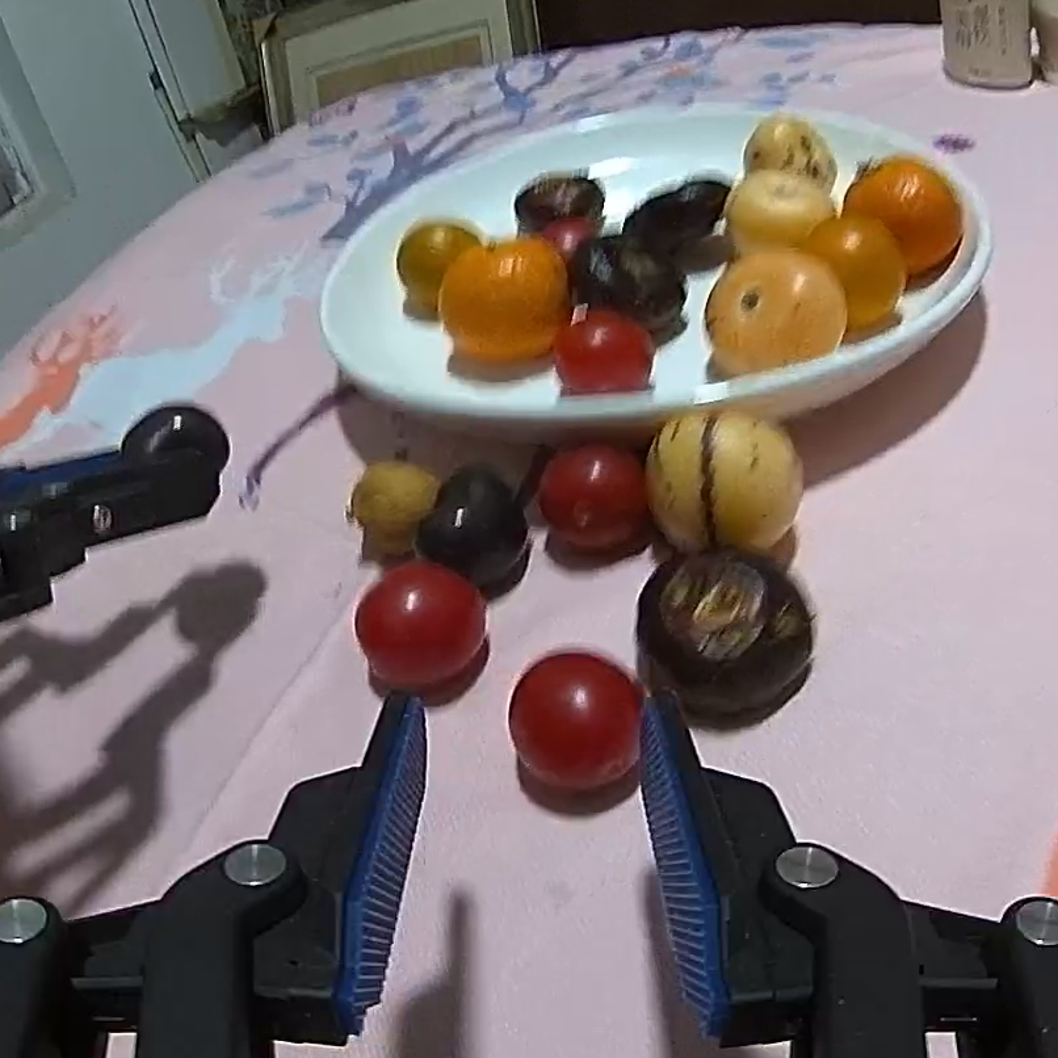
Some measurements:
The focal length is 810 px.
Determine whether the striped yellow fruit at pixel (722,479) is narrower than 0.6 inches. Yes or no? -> no
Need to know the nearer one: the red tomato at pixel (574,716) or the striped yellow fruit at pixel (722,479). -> red tomato
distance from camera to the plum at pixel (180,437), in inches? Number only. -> 8.0
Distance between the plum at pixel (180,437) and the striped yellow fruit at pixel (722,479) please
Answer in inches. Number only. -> 5.6
